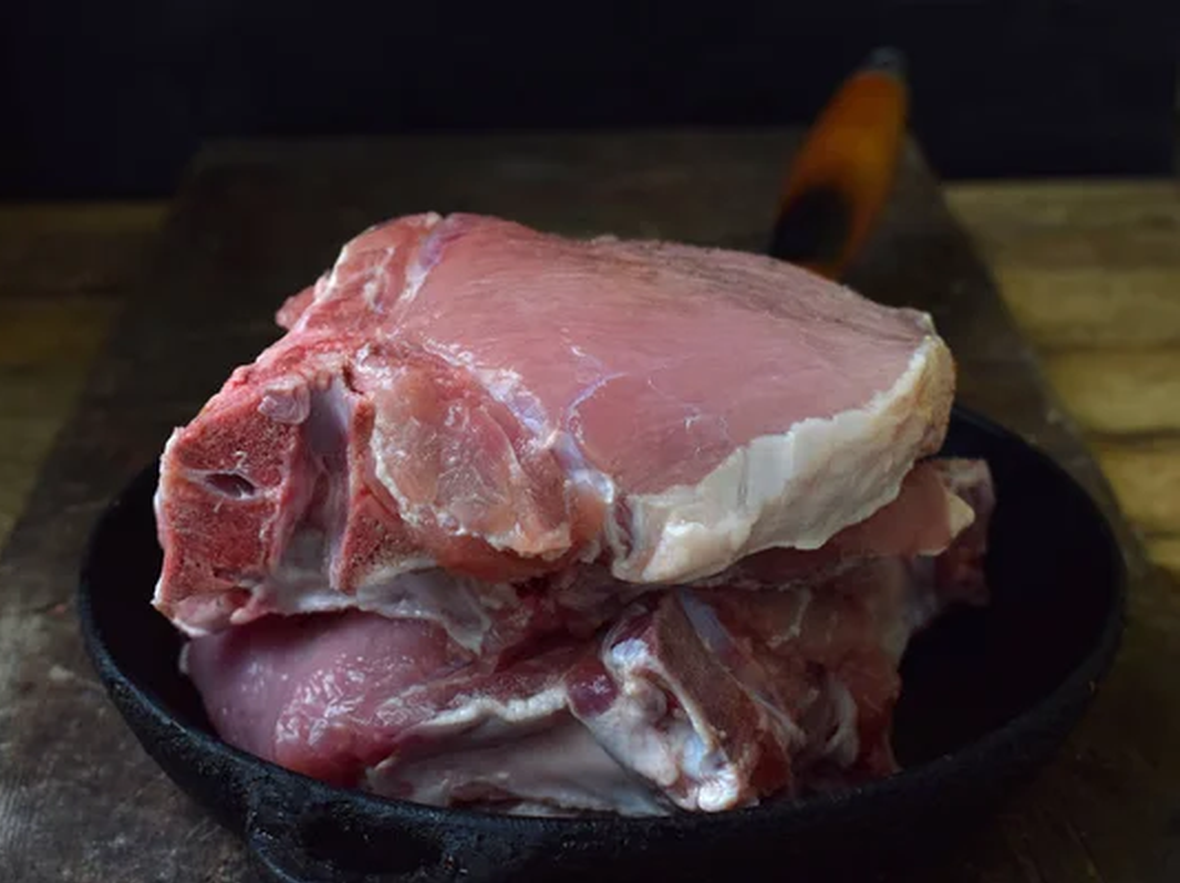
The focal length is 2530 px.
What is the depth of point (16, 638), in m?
0.789
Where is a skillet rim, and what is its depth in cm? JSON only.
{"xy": [627, 828], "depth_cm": 58.3}
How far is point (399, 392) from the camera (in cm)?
59.9
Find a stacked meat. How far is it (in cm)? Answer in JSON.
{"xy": [567, 527], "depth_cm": 59.1}
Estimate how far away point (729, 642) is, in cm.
63.0
